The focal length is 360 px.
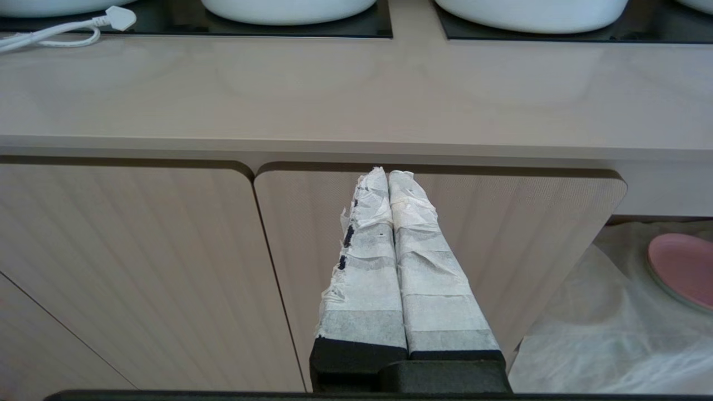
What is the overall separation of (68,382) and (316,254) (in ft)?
2.721

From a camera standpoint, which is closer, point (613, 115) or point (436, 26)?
point (613, 115)

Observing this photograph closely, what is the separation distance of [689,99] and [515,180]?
0.257m

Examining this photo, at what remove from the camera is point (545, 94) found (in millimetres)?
434

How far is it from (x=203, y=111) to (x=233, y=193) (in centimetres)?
9.6

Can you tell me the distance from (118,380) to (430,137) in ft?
3.032

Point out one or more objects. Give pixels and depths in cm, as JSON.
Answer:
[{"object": "counter", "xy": [356, 94], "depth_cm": 42.8}, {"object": "pink plate", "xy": [682, 268], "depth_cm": 77.4}]

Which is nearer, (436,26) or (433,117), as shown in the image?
(433,117)

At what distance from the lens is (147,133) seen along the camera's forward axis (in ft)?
1.192

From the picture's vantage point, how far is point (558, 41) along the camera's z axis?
0.565 m

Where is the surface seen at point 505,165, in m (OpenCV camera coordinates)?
(0.154, -0.042, 0.381)

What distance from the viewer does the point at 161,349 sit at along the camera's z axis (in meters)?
0.696

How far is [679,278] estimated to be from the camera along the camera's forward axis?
2.478 feet

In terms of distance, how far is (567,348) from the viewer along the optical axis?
2.309 ft

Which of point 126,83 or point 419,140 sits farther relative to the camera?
point 126,83

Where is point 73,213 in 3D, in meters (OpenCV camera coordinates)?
(-0.351, 0.010, 0.435)

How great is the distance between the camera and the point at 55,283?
549 mm

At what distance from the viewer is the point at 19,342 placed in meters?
0.710
